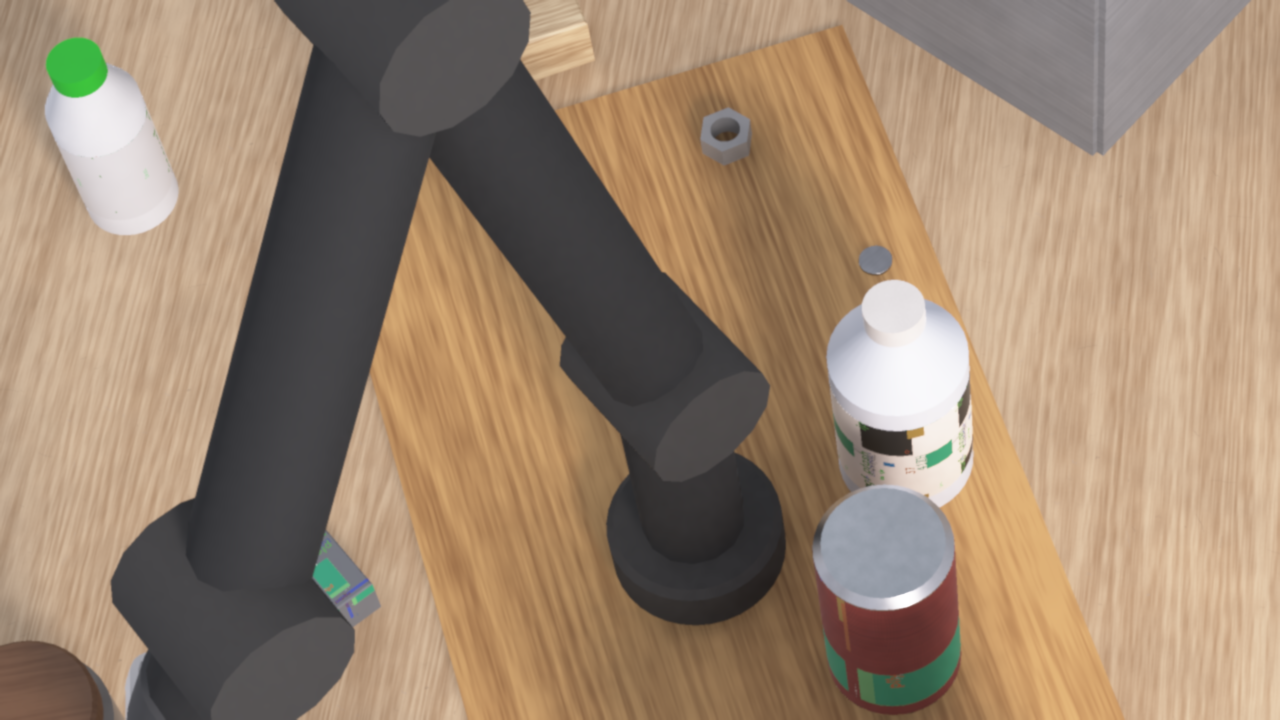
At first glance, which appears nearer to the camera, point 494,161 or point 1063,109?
point 494,161

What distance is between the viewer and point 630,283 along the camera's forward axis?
1.38 metres

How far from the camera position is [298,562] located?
49.15 inches

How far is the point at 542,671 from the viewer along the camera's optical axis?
1.62 meters

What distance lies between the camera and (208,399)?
5.686 ft

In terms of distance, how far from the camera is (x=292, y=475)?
122.7cm

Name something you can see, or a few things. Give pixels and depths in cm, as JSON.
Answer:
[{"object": "can", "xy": [888, 599], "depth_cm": 148.7}, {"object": "coin", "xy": [875, 260], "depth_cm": 172.7}]

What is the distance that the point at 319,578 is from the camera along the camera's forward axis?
1.64 m

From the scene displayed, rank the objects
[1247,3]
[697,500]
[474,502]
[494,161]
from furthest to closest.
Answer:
[1247,3]
[474,502]
[697,500]
[494,161]

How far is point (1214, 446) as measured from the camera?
1.65 meters

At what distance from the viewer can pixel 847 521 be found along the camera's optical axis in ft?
4.96

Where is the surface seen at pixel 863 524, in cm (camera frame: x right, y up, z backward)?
(10.4, -7.7, -150.8)

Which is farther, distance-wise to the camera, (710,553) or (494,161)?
(710,553)

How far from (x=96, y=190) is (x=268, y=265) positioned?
1.891 feet

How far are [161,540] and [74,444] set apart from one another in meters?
0.48

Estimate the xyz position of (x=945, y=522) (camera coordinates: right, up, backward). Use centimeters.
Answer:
(14.2, -7.6, -150.7)

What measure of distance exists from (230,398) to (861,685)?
1.478 feet

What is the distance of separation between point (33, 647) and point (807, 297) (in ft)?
1.49
